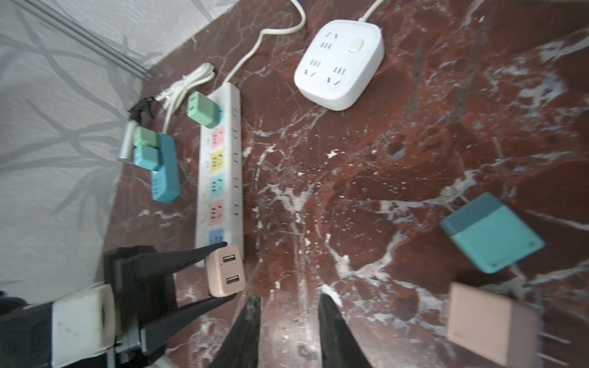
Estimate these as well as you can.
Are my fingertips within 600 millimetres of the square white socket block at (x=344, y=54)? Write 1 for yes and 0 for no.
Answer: 1
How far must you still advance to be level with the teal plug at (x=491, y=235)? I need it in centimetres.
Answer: ~6.0 centimetres
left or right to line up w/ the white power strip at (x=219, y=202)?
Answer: Left
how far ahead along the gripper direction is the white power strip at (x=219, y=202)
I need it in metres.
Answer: ~0.220 metres
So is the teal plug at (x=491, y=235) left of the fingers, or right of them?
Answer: Right
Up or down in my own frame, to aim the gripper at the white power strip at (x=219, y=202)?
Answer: Down
